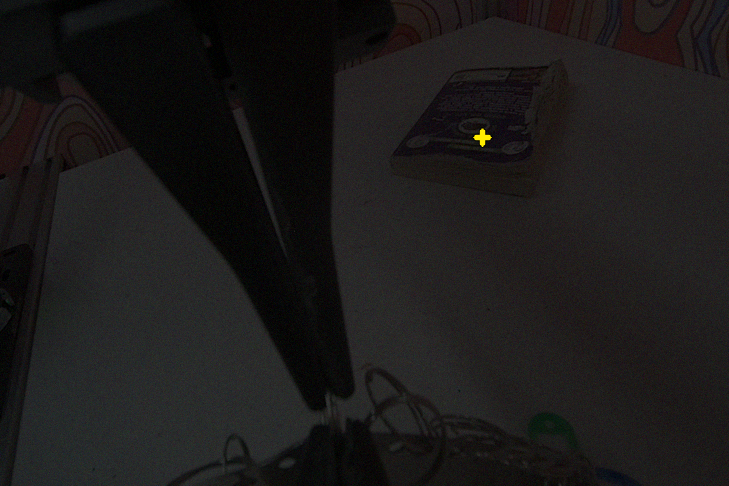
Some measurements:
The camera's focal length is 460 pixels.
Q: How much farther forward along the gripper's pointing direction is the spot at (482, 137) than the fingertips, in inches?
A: Measured along the approach axis, the fingertips are short of the spot at (482, 137) by 13 in.
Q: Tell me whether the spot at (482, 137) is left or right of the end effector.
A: The side of the gripper that the spot at (482, 137) is on is the right.
